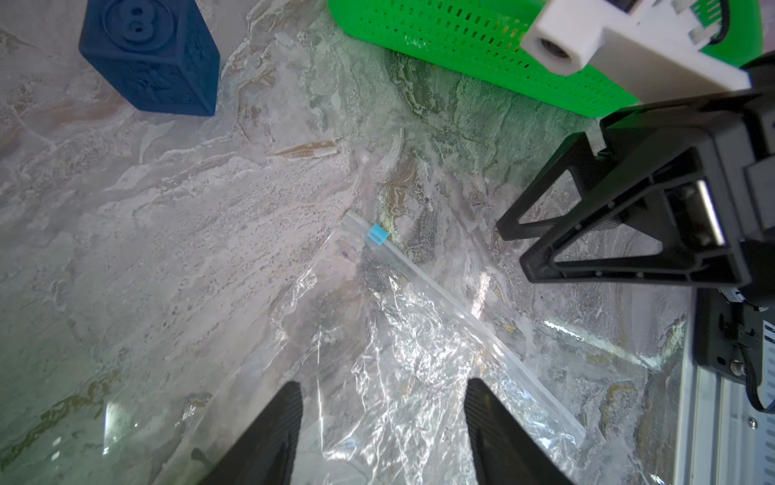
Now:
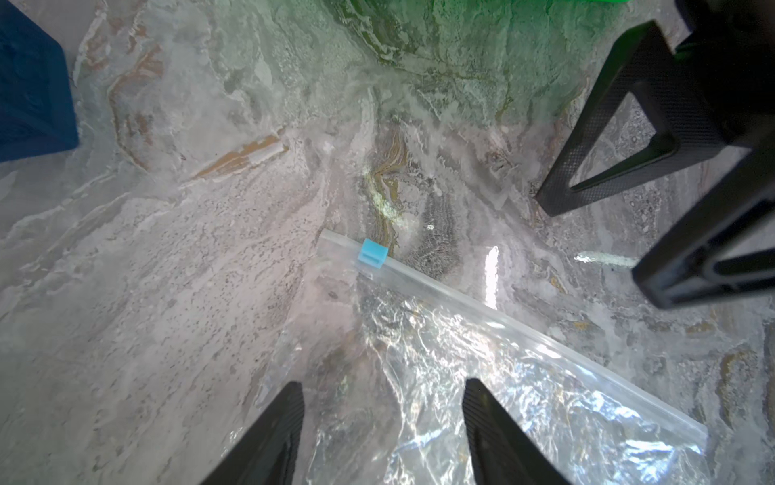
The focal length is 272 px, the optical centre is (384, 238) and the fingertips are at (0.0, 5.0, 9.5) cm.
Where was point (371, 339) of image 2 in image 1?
[362, 290]
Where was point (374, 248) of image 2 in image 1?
[379, 231]
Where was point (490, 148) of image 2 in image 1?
[473, 189]
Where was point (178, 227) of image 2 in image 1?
[259, 182]
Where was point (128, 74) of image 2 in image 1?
[253, 80]
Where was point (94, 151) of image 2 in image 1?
[221, 121]
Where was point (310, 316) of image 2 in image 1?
[327, 262]
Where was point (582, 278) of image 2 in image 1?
[518, 296]
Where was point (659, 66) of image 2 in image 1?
[584, 160]
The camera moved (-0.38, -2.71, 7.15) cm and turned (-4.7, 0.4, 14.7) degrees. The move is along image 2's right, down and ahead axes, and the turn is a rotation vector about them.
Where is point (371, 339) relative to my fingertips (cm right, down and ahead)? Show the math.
In image 1: (362, 290)
Lens distortion: small
Without the rotation = (362, 290) rotated by (4.7, -0.4, -14.7) degrees = (371, 271)
Parallax in y = 271 - 339 = -68 px
Pixels from centre = 271 - 238 = 33 px
Depth = (focal length · move down - pixels from centre · move ahead) / parallax = (272 · (-2.71) - 33 · 7.15) / (-68) = (-737.12 - 235.95) / (-68) = -973.07 / (-68) = 14.3 cm
Right of the camera ≈ -0.7 cm
Down from the camera ≈ 5.0 cm
Offset = (right, down, depth) - fingertips = (-0.7, 5.0, 14.3) - (0.0, 5.0, 9.5) = (-0.7, 0.0, 4.8) cm
Would the fingertips close on that exact spot? no
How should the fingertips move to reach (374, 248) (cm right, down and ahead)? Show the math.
In image 1: (379, 231)
Lens distortion: small
Without the rotation = (379, 231) rotated by (4.7, -0.4, -14.7) degrees = (373, 211)
Parallax in y = 211 - 248 = -37 px
Pixels from centre = 211 - 238 = -27 px
Depth = (focal length · move down - pixels from centre · move ahead) / parallax = (272 · (-2.71) - (-27) · 7.15) / (-37) = (-737.12 - (-193.05)) / (-37) = -544.07 / (-37) = 14.7 cm
Right of the camera = (x - centre x) · depth / focal length = (374 - 384) · 14.7 / 272 = -0.5 cm
Down from the camera = (y - centre y) · depth / focal length = (248 - 238) · 14.7 / 272 = 0.5 cm
Offset = (right, down, depth) - fingertips = (-0.5, 0.5, 14.7) - (0.0, 5.0, 9.5) = (-0.5, -4.5, 5.2) cm
Would the fingertips close on that exact spot? no
